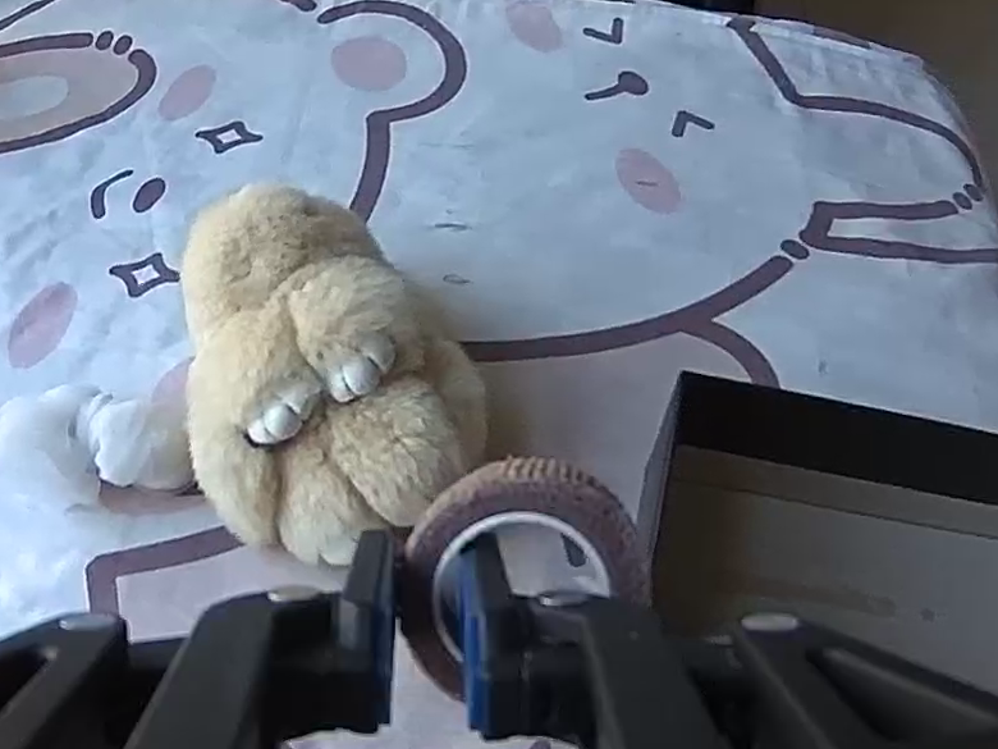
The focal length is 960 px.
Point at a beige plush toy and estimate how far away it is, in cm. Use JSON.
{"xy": [333, 405], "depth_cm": 33.3}
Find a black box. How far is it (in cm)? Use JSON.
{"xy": [993, 561], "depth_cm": 33.5}
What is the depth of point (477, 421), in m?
0.347
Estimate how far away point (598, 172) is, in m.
0.478
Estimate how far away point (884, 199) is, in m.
0.465
